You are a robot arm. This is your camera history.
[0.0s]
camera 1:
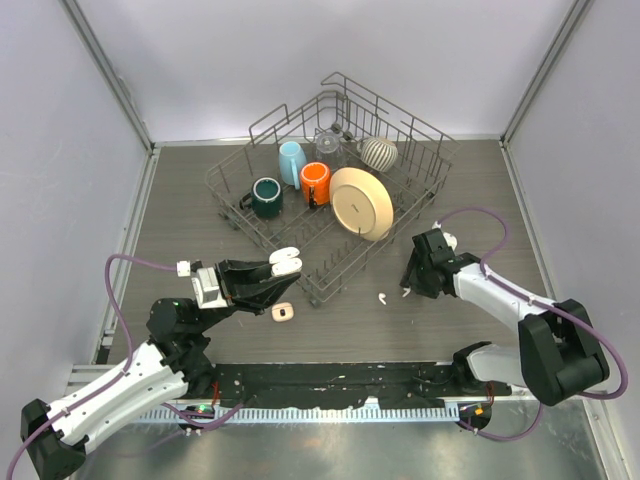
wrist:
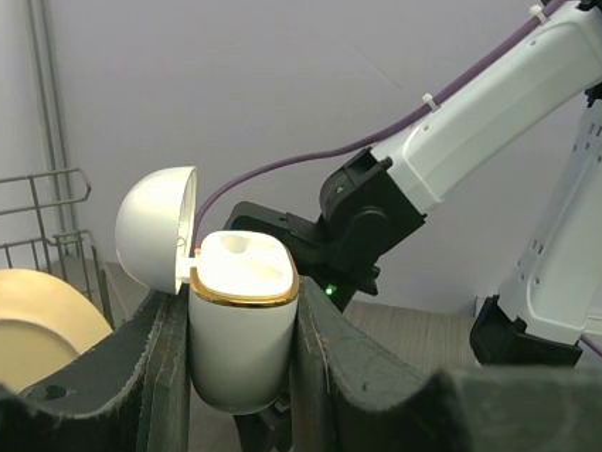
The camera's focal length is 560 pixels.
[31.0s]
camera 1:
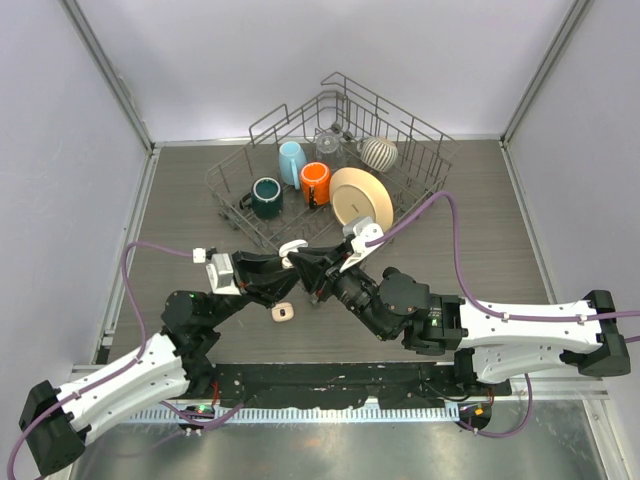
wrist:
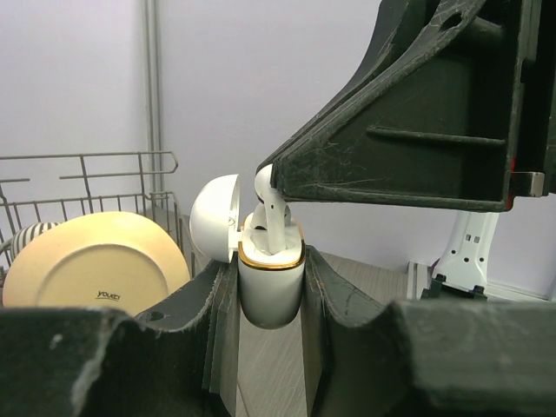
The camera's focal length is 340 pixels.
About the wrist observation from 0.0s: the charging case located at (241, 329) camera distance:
10.6 centimetres
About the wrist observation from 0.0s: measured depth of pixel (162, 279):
10.8 centimetres
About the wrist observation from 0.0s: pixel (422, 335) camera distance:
75.6 centimetres
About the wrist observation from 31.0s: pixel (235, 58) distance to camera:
79.1 centimetres
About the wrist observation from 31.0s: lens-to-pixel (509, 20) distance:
11.2 centimetres
